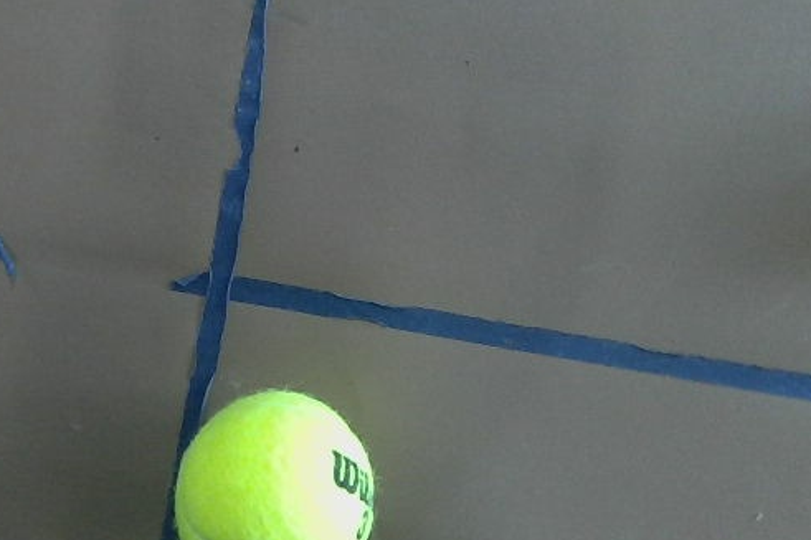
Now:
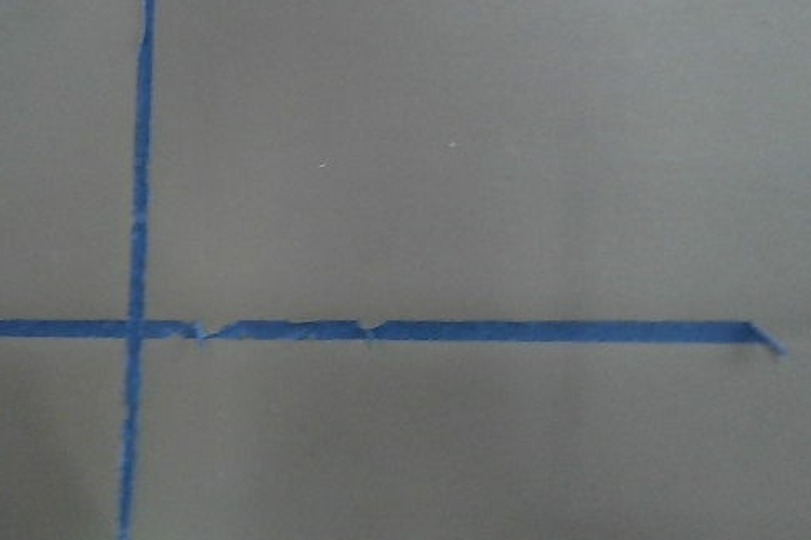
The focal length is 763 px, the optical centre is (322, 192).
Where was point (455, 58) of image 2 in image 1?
out of view
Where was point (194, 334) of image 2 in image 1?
out of view
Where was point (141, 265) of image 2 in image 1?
out of view
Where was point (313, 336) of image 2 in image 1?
out of view
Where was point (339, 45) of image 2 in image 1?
out of view
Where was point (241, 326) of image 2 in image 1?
out of view
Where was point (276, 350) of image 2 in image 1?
out of view
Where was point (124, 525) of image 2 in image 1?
out of view
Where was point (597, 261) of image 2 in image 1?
out of view
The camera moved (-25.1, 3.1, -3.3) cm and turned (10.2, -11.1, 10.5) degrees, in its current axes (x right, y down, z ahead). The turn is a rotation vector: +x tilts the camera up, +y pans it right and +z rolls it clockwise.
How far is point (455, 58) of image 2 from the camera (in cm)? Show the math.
Same point in image 1: out of view, so can't triangulate
Depth: about 39.8 cm
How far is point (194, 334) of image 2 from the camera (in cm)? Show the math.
Same point in image 1: out of view, so can't triangulate
Depth: about 41.0 cm
